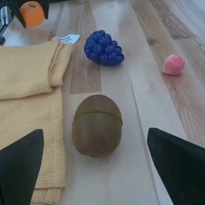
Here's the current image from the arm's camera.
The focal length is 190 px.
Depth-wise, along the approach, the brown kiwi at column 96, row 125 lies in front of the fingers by 59mm.
